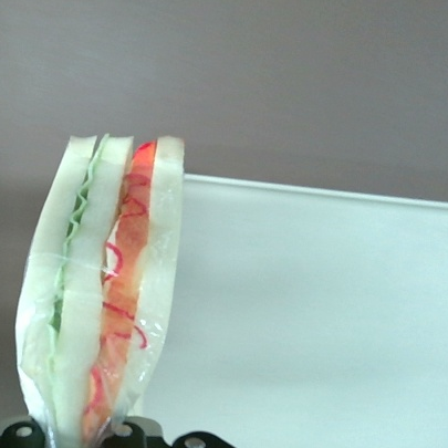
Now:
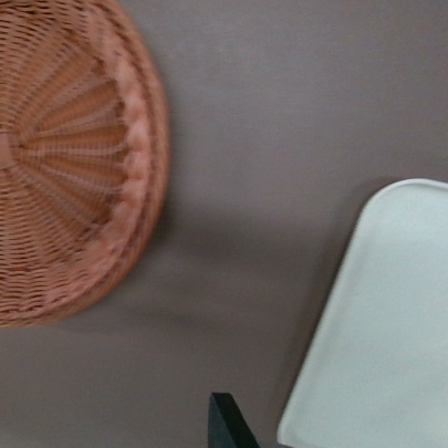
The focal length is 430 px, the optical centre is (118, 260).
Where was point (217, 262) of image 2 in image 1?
out of view
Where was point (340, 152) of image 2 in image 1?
hidden
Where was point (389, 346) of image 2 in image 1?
[196, 359]
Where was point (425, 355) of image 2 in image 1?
[232, 361]
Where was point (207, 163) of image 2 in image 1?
out of view
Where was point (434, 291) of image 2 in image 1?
[226, 293]
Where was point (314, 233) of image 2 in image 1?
hidden
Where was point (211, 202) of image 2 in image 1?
out of view
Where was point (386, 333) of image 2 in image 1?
[190, 346]
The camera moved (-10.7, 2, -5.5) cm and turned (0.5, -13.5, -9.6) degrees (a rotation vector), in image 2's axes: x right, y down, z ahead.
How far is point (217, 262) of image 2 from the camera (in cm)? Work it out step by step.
Match in image 1: out of view, so can't triangulate
Estimated depth ≈ 36.7 cm
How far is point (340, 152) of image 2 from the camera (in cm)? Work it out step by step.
Match in image 1: hidden, so can't triangulate
Estimated depth ≈ 32.2 cm
